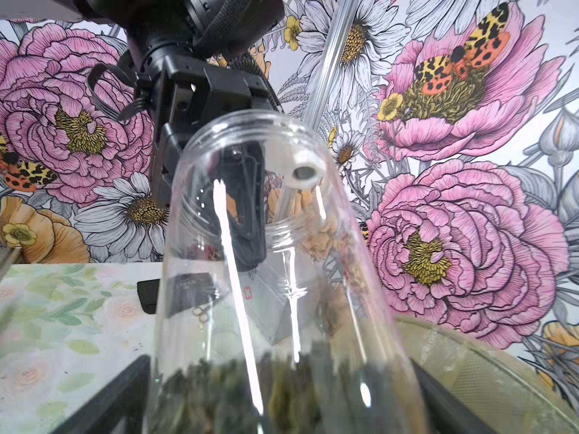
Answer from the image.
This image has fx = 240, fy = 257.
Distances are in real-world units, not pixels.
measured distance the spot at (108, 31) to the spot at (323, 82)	53.8 cm
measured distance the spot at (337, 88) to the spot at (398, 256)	48.0 cm
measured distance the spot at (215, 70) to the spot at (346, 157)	57.6 cm
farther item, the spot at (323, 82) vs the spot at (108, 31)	The spot at (323, 82)
